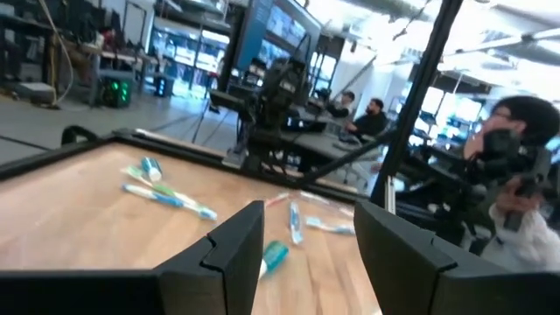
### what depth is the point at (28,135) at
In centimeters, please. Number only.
263.9

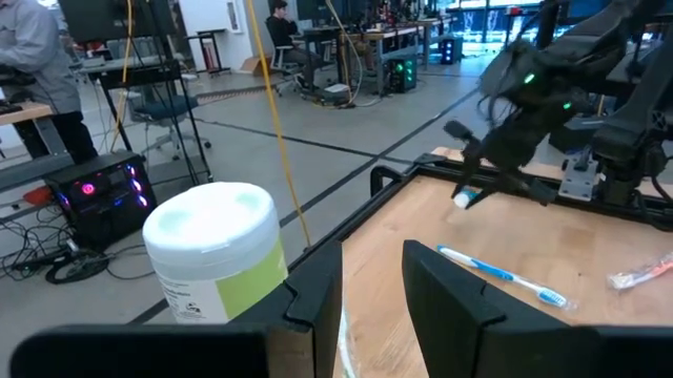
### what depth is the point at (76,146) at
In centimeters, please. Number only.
218.5

